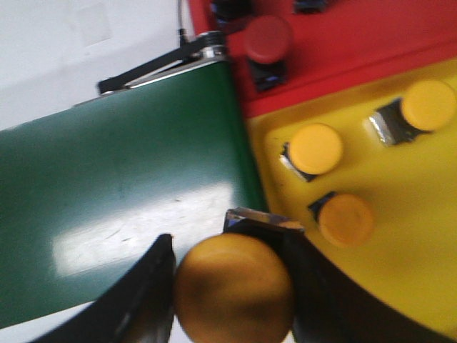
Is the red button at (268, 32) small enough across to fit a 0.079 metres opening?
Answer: yep
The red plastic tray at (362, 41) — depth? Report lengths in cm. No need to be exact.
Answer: 34
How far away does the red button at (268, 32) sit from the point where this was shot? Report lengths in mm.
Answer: 267
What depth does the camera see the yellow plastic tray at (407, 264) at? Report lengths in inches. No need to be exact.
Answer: 12
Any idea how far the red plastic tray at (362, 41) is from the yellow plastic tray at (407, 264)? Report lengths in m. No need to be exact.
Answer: 0.21
